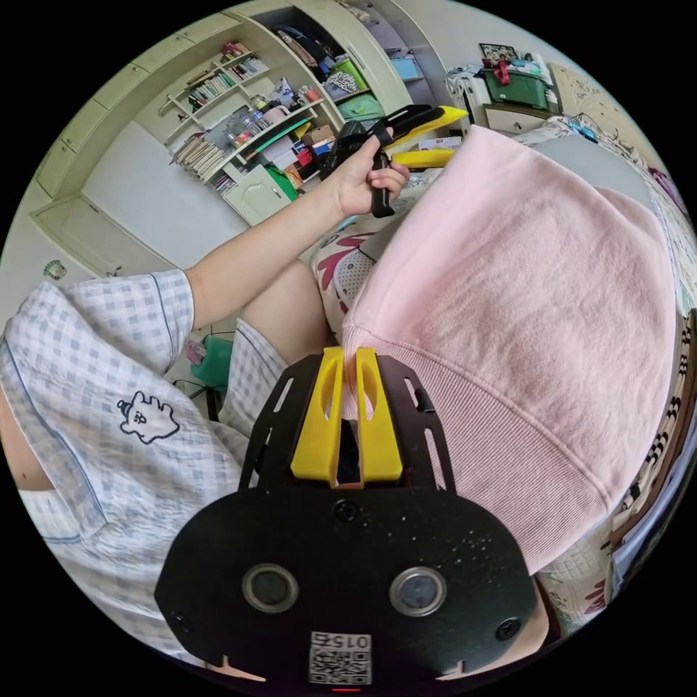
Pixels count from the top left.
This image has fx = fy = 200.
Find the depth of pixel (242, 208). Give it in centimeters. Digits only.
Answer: 149.9
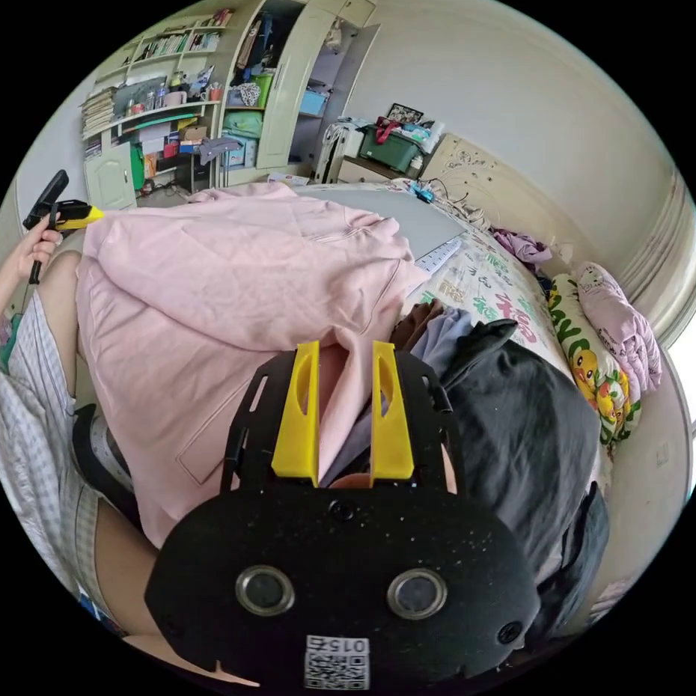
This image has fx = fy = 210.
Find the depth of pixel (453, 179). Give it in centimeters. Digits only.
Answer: 151.3
